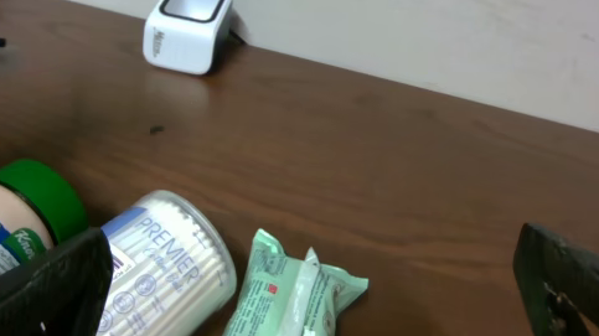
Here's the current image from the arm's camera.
Tell me the sideways distance I'd have to cover to line up with the white cube scanner at 186,31. Give it in inches. A rough figure will do. -> left by 6
am I lined up on the long green plastic packet at 299,291 to within 2 in
Reply YES or NO. -> NO
What's the approach-axis offset to the white cube scanner at 186,31 from the fingertips? Give it in inches. A rough figure will do. -> 16
